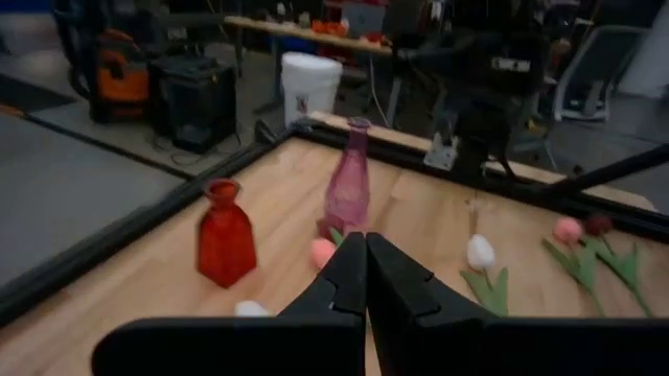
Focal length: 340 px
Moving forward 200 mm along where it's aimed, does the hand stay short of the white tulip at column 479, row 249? yes
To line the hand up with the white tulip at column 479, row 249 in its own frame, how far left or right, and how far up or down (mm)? right 177 mm; down 169 mm
